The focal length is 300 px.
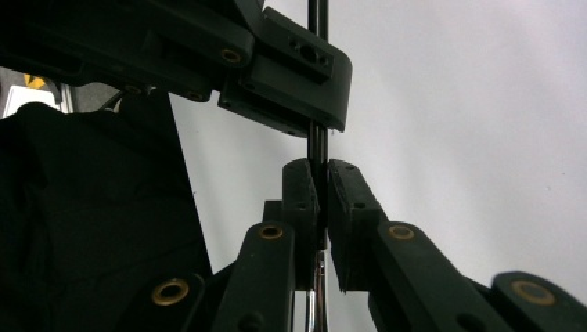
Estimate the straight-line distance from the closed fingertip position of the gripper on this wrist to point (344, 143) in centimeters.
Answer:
7.7

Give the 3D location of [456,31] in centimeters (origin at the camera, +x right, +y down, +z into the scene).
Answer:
(9.4, -7.7, 17.2)

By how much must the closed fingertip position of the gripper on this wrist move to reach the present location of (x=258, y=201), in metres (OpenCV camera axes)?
(-0.031, 0.017, 0.083)

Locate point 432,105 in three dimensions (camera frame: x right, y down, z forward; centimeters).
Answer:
(8.0, -3.4, 17.1)

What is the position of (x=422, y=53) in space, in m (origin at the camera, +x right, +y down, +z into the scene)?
(0.076, -0.066, 0.176)

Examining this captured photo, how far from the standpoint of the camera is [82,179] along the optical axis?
258 mm

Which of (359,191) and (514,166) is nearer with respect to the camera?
(359,191)

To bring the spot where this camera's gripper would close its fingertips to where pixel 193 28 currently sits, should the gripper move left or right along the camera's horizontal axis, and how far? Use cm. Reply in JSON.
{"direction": "left", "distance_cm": 3.3}

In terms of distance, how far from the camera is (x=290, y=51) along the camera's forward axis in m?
0.087

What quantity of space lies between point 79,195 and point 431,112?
277 millimetres

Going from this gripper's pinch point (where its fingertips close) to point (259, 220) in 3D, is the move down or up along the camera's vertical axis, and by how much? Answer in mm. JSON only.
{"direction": "down", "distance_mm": 29}

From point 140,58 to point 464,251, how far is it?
17.1 centimetres

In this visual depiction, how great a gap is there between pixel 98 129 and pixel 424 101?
29.0cm

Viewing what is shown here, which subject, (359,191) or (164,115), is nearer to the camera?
(359,191)

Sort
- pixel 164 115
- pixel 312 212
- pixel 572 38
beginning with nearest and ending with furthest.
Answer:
pixel 312 212, pixel 572 38, pixel 164 115

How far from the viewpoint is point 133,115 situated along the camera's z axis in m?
0.312

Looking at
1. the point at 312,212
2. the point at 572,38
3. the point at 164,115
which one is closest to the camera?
the point at 312,212

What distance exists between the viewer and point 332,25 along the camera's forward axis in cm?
19.4

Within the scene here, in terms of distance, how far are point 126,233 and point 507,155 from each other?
28.2 cm

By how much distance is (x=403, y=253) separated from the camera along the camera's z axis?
0.206 ft

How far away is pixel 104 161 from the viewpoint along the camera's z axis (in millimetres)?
273

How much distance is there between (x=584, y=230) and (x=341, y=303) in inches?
4.96

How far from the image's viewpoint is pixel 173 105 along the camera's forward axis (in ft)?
0.730

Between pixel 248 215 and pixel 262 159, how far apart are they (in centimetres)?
3.7

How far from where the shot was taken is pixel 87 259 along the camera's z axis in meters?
0.240

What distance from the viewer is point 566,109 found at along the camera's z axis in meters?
0.152
